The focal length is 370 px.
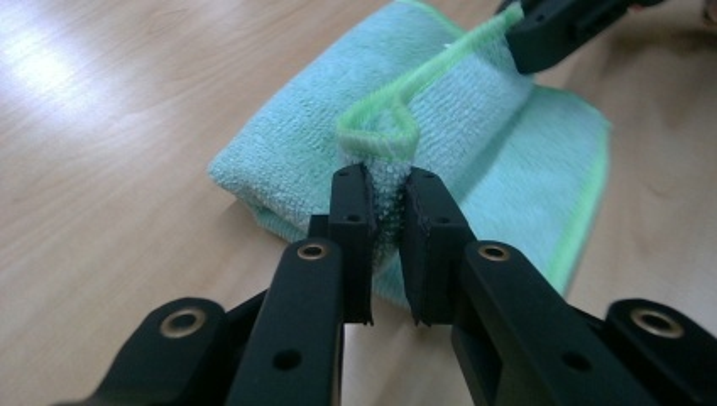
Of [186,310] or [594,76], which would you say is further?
[594,76]

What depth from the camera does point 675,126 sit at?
165 mm

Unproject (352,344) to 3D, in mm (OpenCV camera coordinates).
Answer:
(-2, 47, 122)

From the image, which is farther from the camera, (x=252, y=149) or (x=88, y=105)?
(x=88, y=105)

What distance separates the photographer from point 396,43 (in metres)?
0.163

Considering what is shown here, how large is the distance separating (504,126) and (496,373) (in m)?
0.111

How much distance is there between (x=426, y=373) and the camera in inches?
4.55

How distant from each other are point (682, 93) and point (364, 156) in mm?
175

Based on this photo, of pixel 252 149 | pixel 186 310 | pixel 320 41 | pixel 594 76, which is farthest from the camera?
pixel 320 41

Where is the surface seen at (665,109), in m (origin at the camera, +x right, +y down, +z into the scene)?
(0.144, -0.044, 0.171)

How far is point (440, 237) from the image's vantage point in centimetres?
7.8

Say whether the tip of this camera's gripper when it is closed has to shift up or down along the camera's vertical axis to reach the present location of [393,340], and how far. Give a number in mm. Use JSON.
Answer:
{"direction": "down", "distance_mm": 50}

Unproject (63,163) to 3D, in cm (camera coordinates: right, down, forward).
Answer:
(-14.1, -1.9, 17.3)

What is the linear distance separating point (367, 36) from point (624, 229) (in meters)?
0.131

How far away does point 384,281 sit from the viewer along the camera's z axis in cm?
11.8

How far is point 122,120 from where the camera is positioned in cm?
18.7

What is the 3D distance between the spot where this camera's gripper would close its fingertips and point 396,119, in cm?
2.4

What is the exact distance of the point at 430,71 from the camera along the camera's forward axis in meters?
0.131

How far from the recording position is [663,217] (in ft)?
0.461

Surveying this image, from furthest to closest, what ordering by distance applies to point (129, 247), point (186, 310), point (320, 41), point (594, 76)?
1. point (320, 41)
2. point (594, 76)
3. point (129, 247)
4. point (186, 310)

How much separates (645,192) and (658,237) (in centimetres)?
2.1

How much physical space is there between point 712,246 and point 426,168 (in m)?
0.112

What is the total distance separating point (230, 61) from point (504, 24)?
14.8 cm

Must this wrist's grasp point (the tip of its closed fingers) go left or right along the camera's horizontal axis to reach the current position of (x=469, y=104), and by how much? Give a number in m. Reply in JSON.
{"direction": "right", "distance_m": 0.036}

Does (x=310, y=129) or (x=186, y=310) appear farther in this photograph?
(x=310, y=129)

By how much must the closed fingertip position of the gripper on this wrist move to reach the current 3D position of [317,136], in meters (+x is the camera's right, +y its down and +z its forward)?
(-0.019, -0.018, 0.017)

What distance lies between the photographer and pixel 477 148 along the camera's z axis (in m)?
0.136
